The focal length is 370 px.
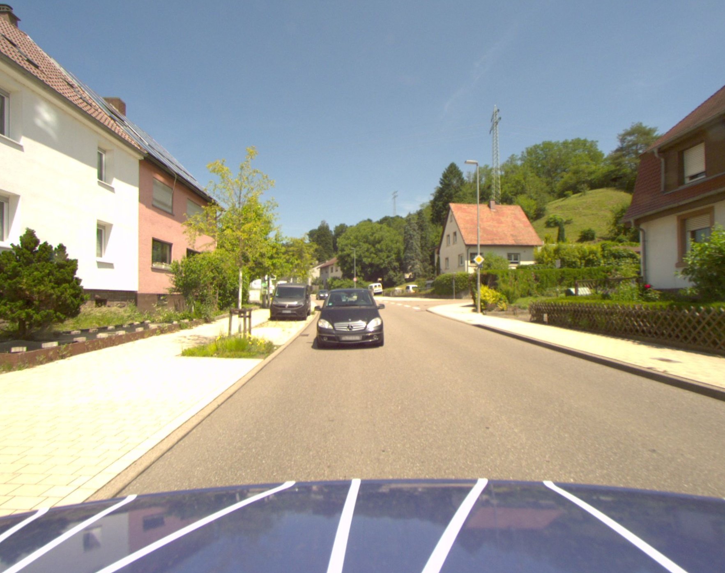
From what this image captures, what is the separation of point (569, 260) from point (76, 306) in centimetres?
4047

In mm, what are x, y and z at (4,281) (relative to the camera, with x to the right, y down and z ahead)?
(-7547, -104, 7781)

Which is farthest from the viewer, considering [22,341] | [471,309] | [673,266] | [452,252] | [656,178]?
[452,252]

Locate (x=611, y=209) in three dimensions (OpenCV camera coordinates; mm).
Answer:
(34388, -10515, 52262)

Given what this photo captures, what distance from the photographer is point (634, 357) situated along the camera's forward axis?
25.2ft

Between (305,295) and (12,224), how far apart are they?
12.0 meters

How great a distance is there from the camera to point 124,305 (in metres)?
14.3

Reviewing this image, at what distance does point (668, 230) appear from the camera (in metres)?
13.6

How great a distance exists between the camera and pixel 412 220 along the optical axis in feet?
227

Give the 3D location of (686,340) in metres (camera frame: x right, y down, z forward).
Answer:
(6.55, 1.10, 7.64)

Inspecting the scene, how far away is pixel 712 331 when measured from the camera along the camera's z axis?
23.5 ft

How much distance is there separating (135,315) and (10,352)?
7.76 metres

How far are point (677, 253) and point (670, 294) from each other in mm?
1436

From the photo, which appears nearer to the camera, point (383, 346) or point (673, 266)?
point (383, 346)

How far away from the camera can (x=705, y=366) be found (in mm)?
6747

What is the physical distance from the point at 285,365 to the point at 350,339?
89.2 inches

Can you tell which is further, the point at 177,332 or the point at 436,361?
the point at 177,332

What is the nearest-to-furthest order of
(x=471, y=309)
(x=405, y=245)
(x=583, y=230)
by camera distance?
1. (x=471, y=309)
2. (x=583, y=230)
3. (x=405, y=245)

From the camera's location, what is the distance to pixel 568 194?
7062 centimetres

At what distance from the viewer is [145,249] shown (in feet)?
51.1

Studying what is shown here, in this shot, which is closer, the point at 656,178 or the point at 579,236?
the point at 656,178

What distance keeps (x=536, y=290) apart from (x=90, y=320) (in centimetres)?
2774

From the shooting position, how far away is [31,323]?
790cm
